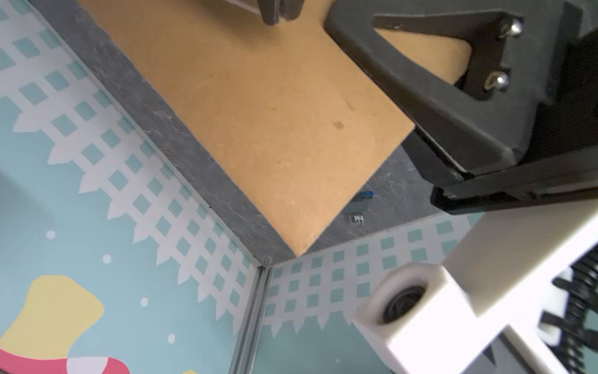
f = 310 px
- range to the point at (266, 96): 10.4 cm
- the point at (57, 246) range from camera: 44.3 cm
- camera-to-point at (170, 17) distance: 10.6 cm
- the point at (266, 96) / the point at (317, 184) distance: 3.3 cm
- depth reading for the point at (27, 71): 46.7 cm
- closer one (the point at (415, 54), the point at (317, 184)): the point at (317, 184)
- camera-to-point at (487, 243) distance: 11.6 cm
